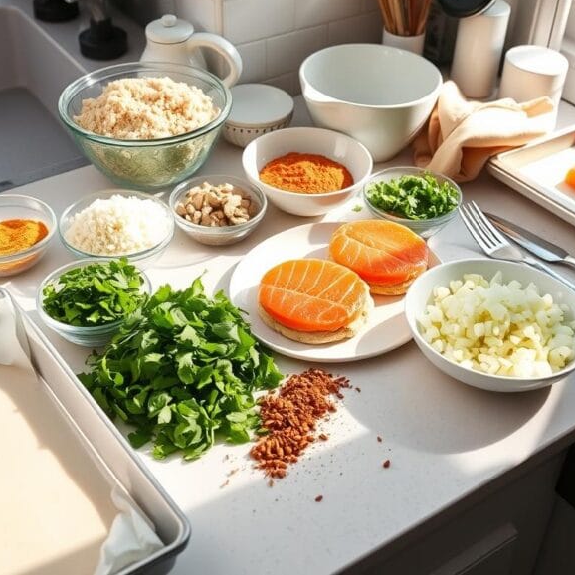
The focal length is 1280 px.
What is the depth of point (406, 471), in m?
1.042
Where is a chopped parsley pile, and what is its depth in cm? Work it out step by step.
Location: (183, 372)
Opposite edges: (82, 378), (277, 368)
Size in the image = √((277 - 82)² + (378 - 368)²) = 195 px
Real size ≈ 16.2 cm
Depth = focal length × real size / size in the image = 1280 × 16.2 / 195 = 106.3 cm
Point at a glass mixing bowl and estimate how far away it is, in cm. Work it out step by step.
Location: (144, 152)
Opposite edges: (63, 123), (218, 131)
Size in the image = √((218 - 63)² + (131 - 123)²) = 155 px
Real size ≈ 15.5 cm
Depth = focal length × real size / size in the image = 1280 × 15.5 / 155 = 128.0 cm
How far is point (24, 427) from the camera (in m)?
1.031
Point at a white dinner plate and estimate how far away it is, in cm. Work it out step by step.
Location: (316, 247)
Opposite edges: (241, 259), (400, 344)
Size in the image = √((400 - 241)² + (344 - 259)²) = 180 px
Real size ≈ 16.6 cm
Depth = focal length × real size / size in the image = 1280 × 16.6 / 180 = 118.0 cm
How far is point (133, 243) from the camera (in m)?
1.194
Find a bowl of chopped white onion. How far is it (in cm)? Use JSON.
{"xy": [498, 323], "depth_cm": 110.0}
